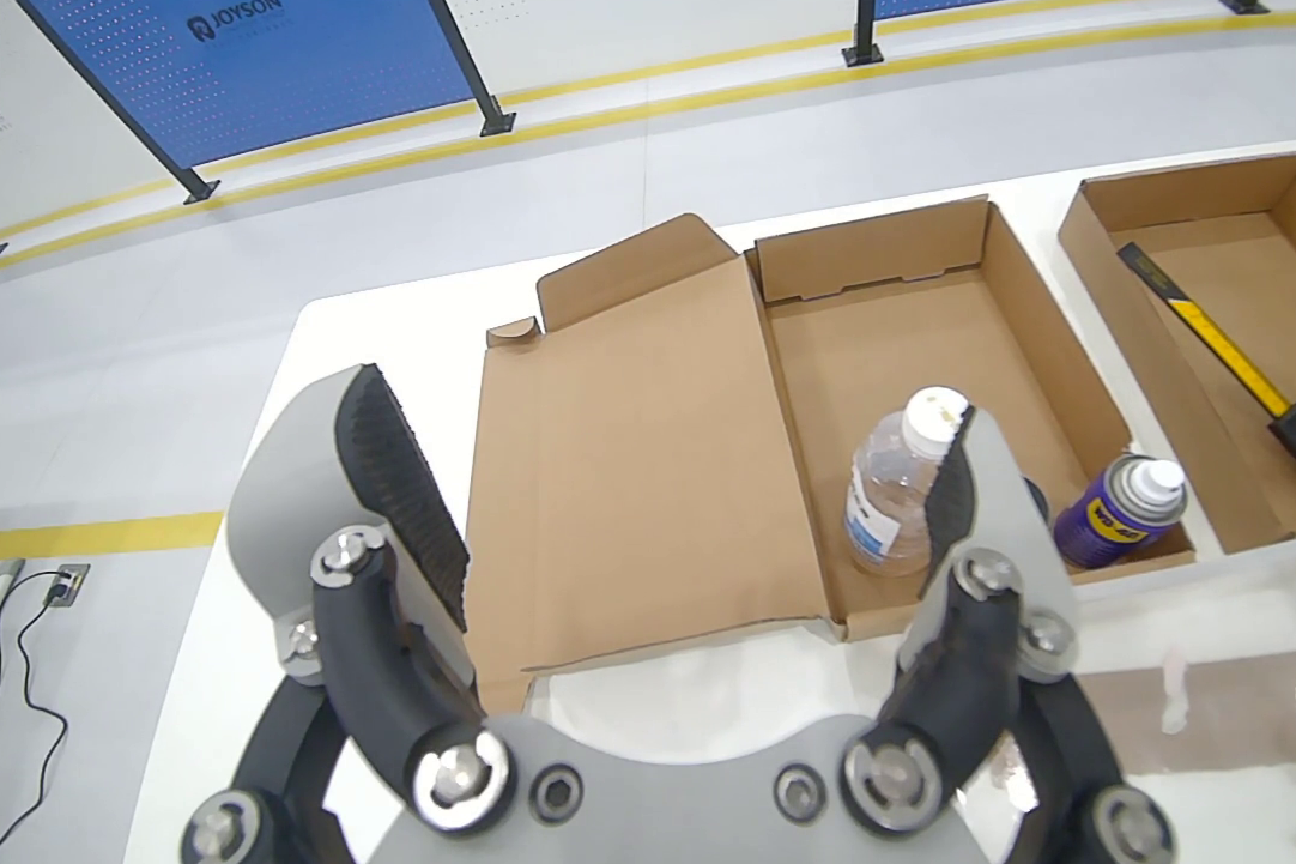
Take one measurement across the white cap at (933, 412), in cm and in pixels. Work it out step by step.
Actual size: about 3.5 cm
Endpoints: (916, 456), (944, 387)
Size in the image = sqrt((944 - 916)^2 + (456 - 387)^2) = 74 px
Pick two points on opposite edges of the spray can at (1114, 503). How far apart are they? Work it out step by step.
Actual size: about 4.3 cm
Endpoints: (1094, 480), (1148, 541)
Size in the image = sqrt((1148 - 1094)^2 + (541 - 480)^2) = 81 px
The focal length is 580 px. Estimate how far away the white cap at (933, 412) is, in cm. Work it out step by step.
Distance from the camera = focal length * actual size / size in the image = 580 * 3.5 / 74 = 27.4 cm
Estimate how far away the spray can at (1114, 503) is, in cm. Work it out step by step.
Distance from the camera = focal length * actual size / size in the image = 580 * 4.3 / 81 = 30.8 cm
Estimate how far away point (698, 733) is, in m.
0.374
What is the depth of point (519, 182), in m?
2.100
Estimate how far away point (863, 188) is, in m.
1.803
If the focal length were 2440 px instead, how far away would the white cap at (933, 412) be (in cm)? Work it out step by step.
Distance from the camera = focal length * actual size / size in the image = 2440 * 3.5 / 74 = 115.4 cm
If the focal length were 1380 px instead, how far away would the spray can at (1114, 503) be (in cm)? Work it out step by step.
Distance from the camera = focal length * actual size / size in the image = 1380 * 4.3 / 81 = 73.3 cm
